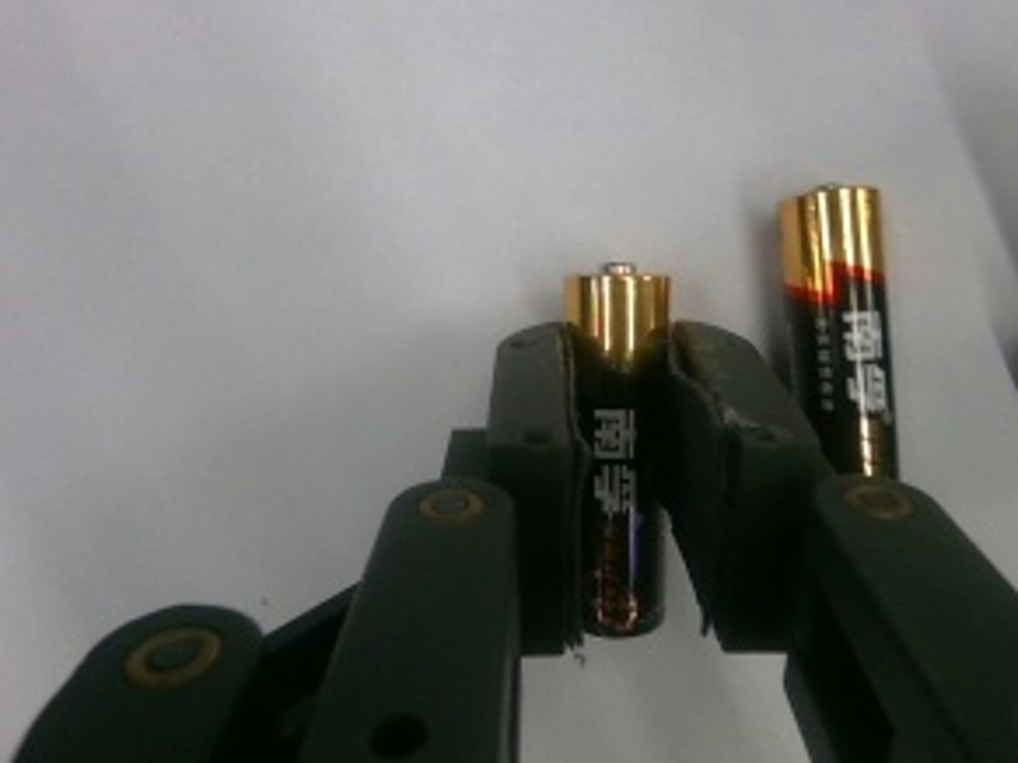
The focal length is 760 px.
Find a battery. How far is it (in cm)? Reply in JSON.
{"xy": [827, 218], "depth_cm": 10.3}
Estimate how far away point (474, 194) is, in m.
0.111
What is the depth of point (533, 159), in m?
0.111
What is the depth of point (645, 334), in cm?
9.4
